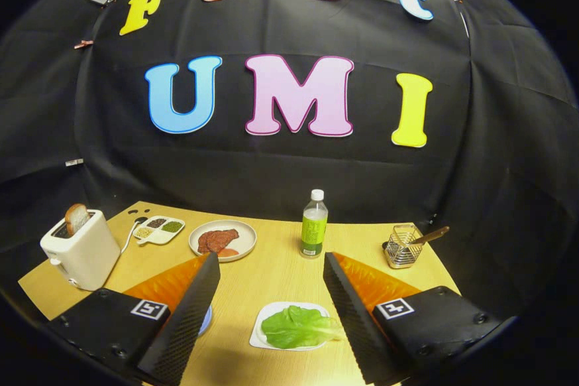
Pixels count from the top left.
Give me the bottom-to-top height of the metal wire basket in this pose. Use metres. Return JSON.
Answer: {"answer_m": 0.110}
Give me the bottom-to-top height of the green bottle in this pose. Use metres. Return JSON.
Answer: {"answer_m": 0.210}
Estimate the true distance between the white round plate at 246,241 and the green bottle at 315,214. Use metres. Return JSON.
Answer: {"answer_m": 0.252}
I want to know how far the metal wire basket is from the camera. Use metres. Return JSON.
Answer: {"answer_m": 0.425}
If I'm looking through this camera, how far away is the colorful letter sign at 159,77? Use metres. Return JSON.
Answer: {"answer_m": 0.698}
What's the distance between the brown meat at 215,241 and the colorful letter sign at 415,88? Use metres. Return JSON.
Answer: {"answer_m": 0.896}
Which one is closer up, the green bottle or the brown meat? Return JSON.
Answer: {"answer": "green bottle"}
